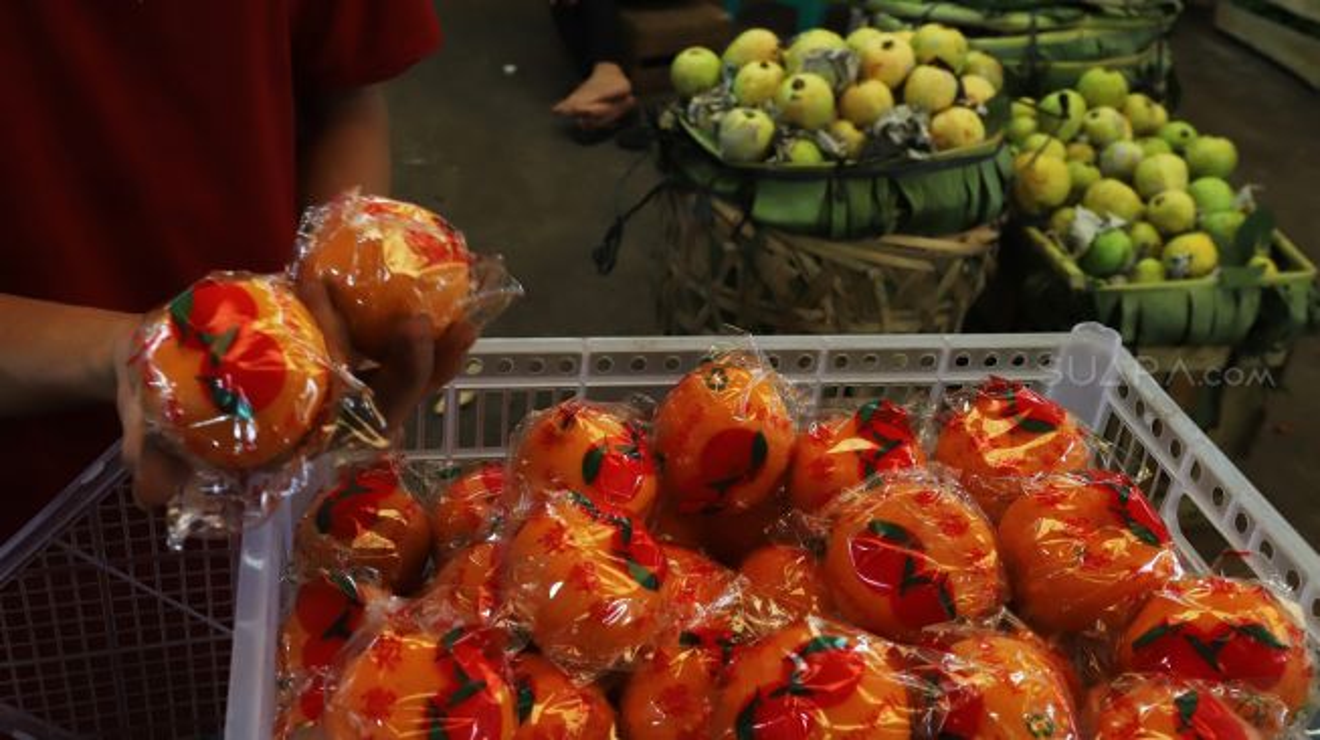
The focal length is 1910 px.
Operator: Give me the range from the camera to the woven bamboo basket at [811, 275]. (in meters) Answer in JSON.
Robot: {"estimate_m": 2.51}
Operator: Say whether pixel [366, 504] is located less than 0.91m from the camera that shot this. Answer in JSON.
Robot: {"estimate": false}
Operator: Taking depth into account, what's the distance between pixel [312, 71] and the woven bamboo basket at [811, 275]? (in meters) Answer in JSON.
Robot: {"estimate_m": 1.03}
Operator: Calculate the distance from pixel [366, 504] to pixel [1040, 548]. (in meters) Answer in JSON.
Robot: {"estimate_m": 0.49}
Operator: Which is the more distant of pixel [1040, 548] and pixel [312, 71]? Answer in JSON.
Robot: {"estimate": "pixel [312, 71]"}
